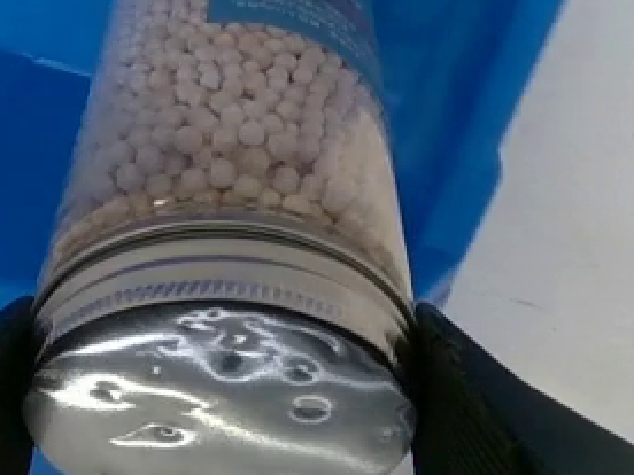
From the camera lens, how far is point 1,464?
12.1cm

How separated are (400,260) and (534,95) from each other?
18.2 cm

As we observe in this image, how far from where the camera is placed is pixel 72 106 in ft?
0.941

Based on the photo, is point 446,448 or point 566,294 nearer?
point 446,448

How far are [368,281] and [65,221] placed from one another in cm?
4.7

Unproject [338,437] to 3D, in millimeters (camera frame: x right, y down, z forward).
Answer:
(3, 28, 128)

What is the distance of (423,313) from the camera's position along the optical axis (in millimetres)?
139

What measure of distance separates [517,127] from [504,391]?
0.218 metres

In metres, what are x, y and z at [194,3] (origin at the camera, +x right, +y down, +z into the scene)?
(-0.022, -0.043, 0.163)

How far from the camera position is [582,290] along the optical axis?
35.3 centimetres

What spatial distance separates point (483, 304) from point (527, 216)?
0.044 meters

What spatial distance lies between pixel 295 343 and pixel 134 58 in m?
0.066

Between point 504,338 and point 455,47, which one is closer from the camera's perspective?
point 455,47

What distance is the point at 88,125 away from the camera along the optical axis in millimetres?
152

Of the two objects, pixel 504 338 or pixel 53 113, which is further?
pixel 504 338

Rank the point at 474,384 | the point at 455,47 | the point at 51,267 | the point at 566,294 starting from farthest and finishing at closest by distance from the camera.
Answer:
1. the point at 566,294
2. the point at 455,47
3. the point at 51,267
4. the point at 474,384

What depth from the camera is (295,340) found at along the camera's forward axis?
0.116m

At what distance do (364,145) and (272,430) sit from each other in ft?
0.162

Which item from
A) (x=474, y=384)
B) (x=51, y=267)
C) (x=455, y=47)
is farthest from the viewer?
(x=455, y=47)

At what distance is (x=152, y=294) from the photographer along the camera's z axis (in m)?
0.114

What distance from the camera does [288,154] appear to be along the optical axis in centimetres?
13.6

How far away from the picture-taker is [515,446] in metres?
0.088

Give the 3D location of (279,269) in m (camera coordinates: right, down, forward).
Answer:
(-0.005, 0.004, 0.117)
